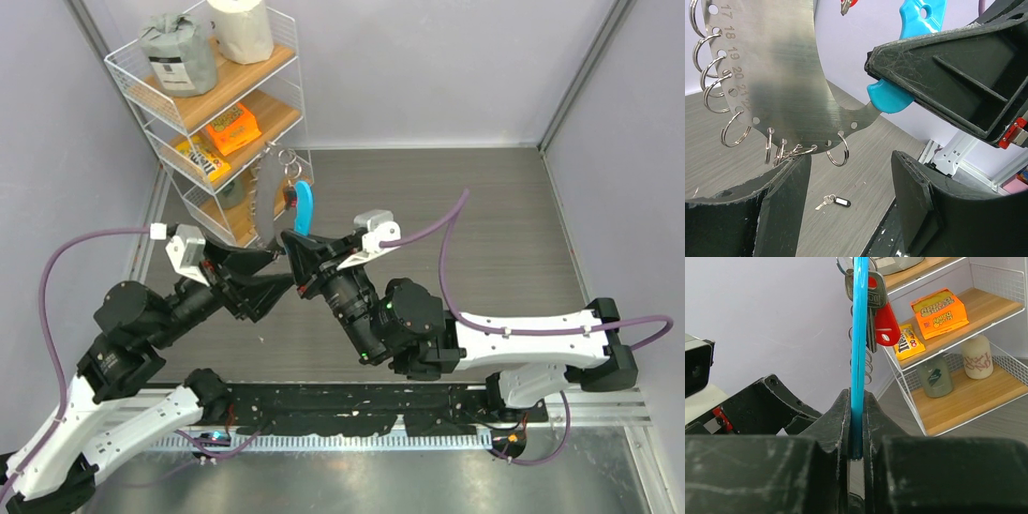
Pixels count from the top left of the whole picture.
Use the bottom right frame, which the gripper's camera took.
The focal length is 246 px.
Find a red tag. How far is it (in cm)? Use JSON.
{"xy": [886, 328], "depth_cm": 14.3}
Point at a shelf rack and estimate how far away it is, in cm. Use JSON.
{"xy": [973, 397], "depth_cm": 67.5}
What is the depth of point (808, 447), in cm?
3.9
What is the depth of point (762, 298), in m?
0.607
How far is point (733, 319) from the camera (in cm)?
56.5
